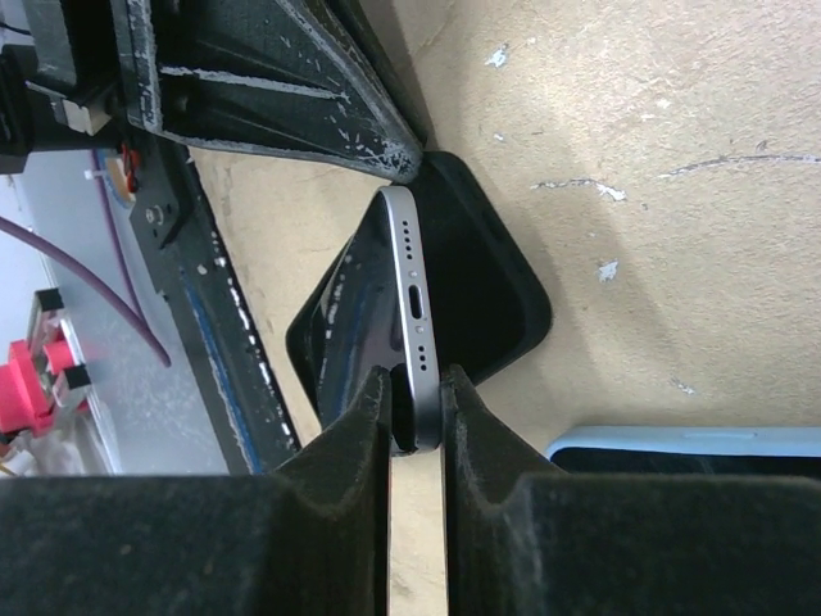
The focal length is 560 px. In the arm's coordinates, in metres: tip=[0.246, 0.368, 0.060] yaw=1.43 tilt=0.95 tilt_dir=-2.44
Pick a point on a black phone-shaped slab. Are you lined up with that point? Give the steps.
Black phone-shaped slab: pixel (488, 282)
Where the gripper would land if lowered vertically: (509, 338)
Offset right in the picture ≈ -0.010 m
Offset up in the picture ≈ 0.016 m
Picture right, in the arm's axes = (cos(yaw), sin(yaw)) = (cos(1.43), sin(1.43)) = (0.140, 0.990)
Picture up, in the arm's axes = (-sin(yaw), cos(yaw)) = (-0.990, 0.140)
Move = offset right · picture right + offset up · picture up = -0.010 · (0.140, 0.990) + 0.016 · (-0.990, 0.140) = (-0.017, -0.008) m
Target = tip + move = (0.246, 0.368) + (-0.017, -0.008) = (0.229, 0.360) m
Distance to move = √((-0.017)² + (-0.008)²) = 0.019 m
Lined up (within 0.02 m)? 0.019 < 0.02, so yes
